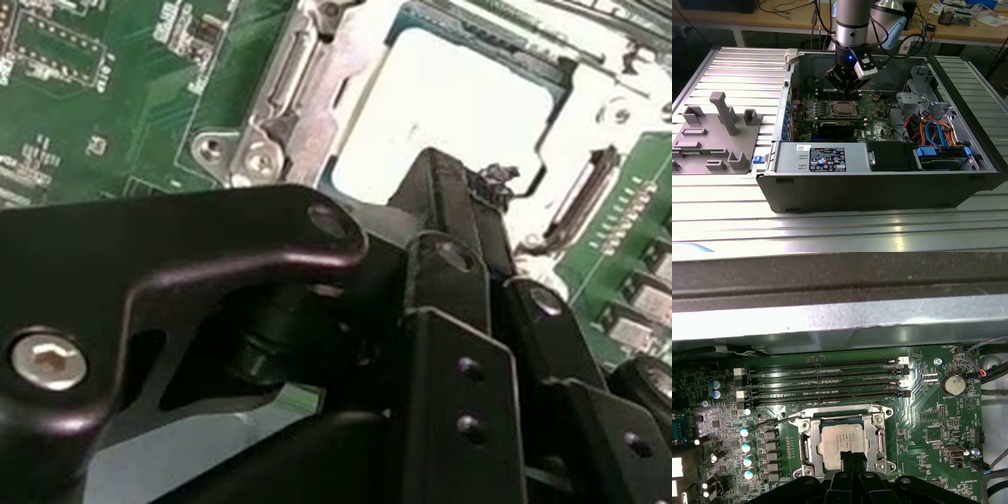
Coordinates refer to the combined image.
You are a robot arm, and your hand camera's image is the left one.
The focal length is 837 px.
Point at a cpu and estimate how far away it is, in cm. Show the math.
Pixel: (441, 100)
Edge pixels: (363, 104), (537, 162)
Size in pixels = √((537 - 363)² + (162 - 104)²) = 183 px
Actual size ≈ 4.2 cm
Depth = focal length × actual size / size in pixels = 837 × 4.2 / 183 = 19.2 cm
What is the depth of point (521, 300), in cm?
12.3
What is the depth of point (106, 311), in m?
0.078
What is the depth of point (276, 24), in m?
0.188
